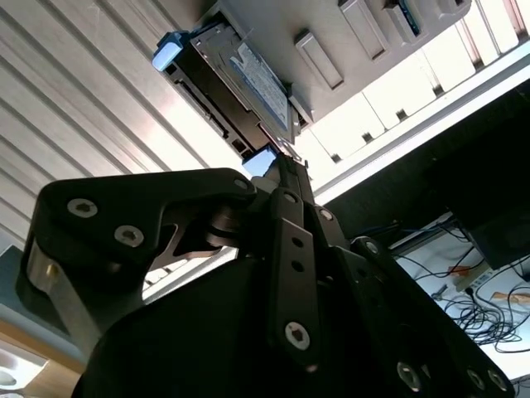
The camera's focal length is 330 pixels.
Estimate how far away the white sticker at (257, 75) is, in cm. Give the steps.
Real size ≈ 5.8 cm
Endpoints: (237, 50), (287, 113)
Size in the image = √((287 − 237)² + (113 − 50)²) = 80 px
Depth = focal length × real size / size in the image = 330 × 5.8 / 80 = 23.9 cm
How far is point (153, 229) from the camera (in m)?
0.081
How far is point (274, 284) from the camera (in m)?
0.075
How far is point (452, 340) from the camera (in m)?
0.081
